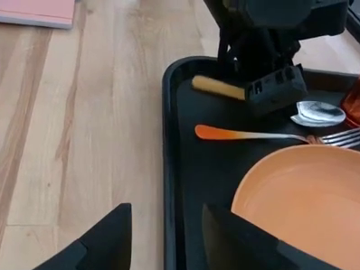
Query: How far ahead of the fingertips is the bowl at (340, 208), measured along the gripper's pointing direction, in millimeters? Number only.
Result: 165
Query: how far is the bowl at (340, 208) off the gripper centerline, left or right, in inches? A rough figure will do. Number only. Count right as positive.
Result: 8
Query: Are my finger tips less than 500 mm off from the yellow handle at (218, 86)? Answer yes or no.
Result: yes
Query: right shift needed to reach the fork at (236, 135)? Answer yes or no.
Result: yes
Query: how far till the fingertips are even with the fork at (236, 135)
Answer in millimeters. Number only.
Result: 239
